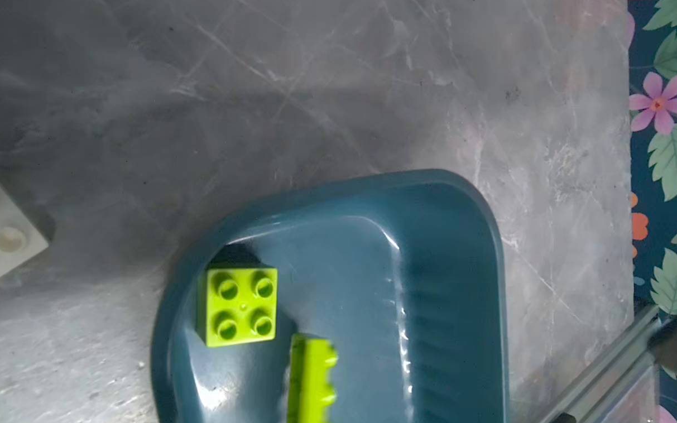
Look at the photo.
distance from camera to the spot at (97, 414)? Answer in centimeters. 14.8
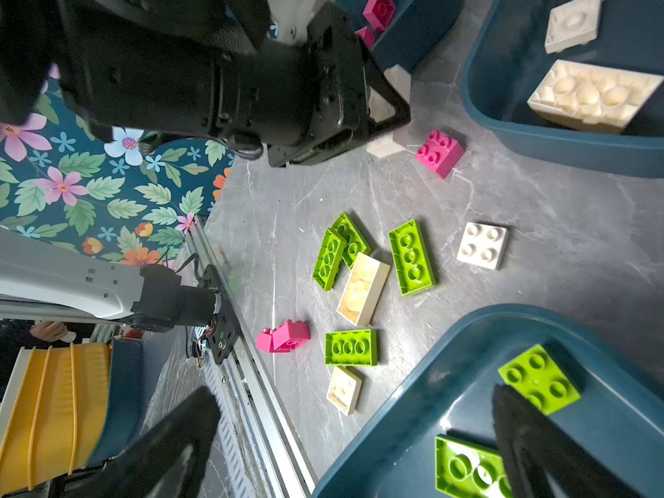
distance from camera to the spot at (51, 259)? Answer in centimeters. 35.3
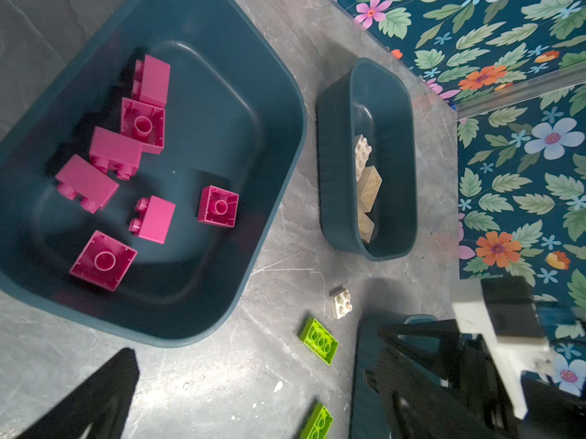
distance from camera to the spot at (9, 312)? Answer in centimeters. 14.3
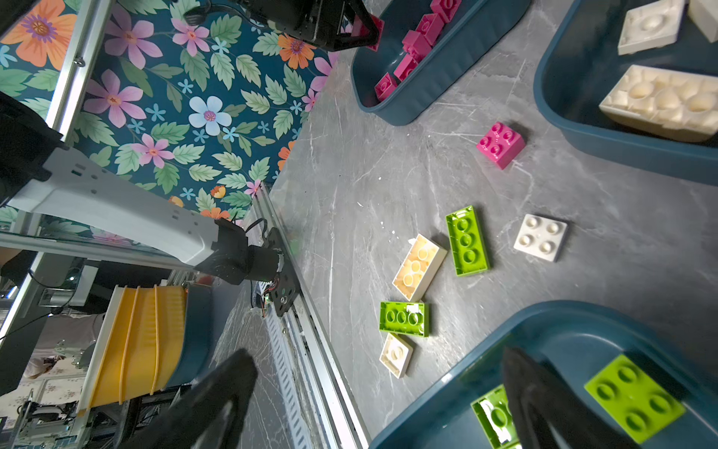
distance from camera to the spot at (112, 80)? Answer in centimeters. 50.7
